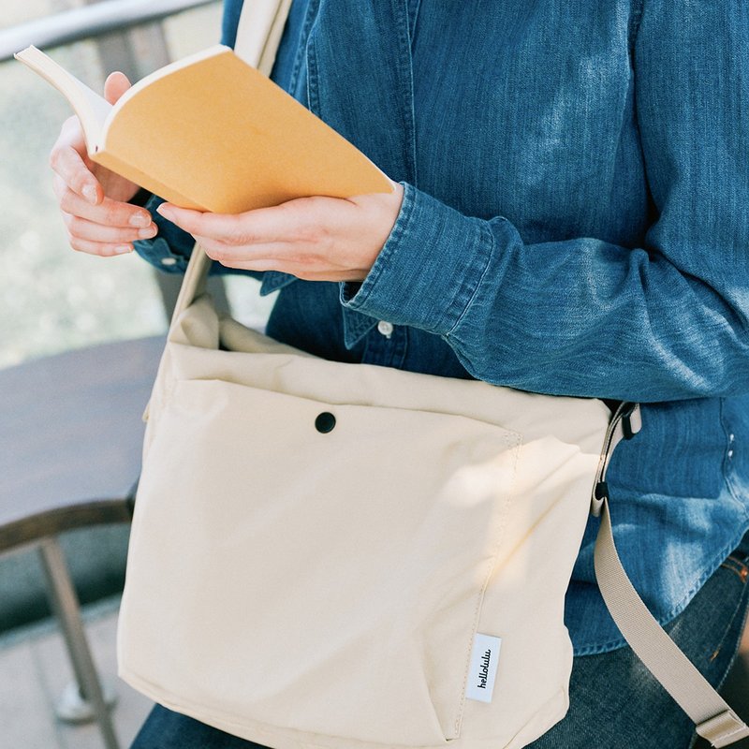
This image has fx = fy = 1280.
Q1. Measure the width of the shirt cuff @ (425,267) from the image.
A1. Approx. 6.7 cm.

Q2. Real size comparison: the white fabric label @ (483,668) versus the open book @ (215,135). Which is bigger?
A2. The open book.

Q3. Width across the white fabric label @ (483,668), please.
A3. Approx. 1.8 cm.

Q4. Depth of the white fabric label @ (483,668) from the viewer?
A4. Approx. 86.0 cm.

